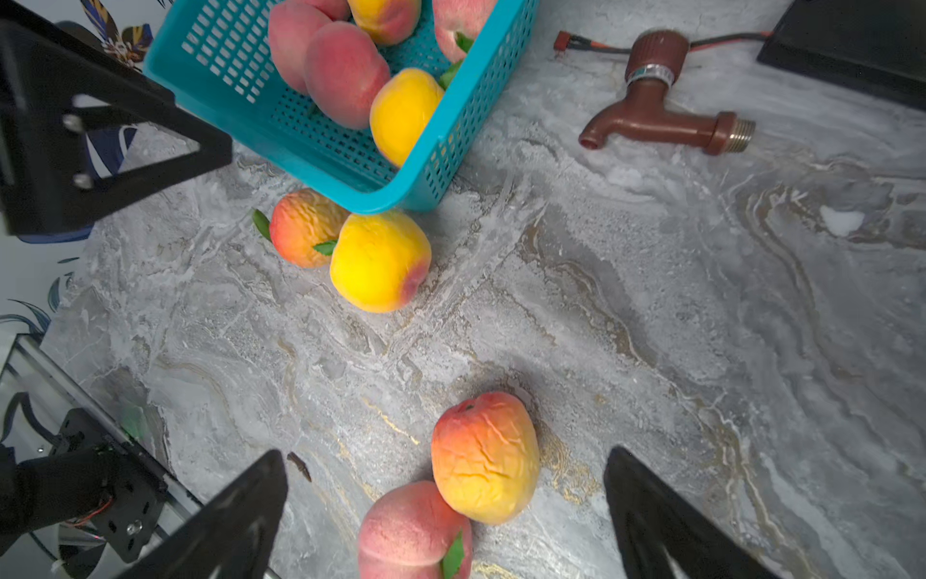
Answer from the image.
**If the leaf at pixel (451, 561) started tipping sideways toward the brown tap, which side of the leaf, right or left as the camera sees it, would need a brace?**
Right

**If a tool sits on the left side of the pink peach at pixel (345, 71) in the camera's view and pushes it sideways, will the pink peach move away from the gripper?**
No

**Counting items across the picture from one side, which side, left or right, should you count from for the pink peach to be counted before the brown tap?**
Left

